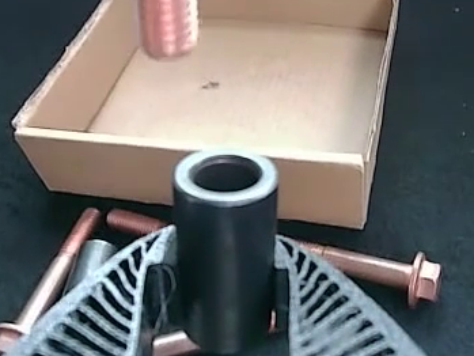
If a fog effect that thickens with distance were added to this image, which of the dark cylinder near (213, 321) or the bolt near (84, 226) would look more washed out?
the bolt
Using a depth slice that isolates whichever of the dark cylinder near (213, 321) and the bolt near (84, 226) is nearer, would the slice contain the bolt near (84, 226)?
no
With col = int(2 * x / width), which index would the bolt near (84, 226) get, column 0 or column 1?
column 0
For an observer opposite the camera and looking at it, does the dark cylinder near (213, 321) appear to the left of the bolt near (84, 226)?
yes
